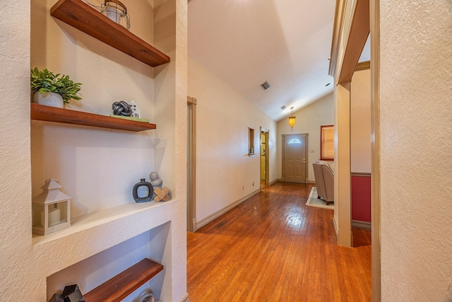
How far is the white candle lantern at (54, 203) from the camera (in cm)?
88.5
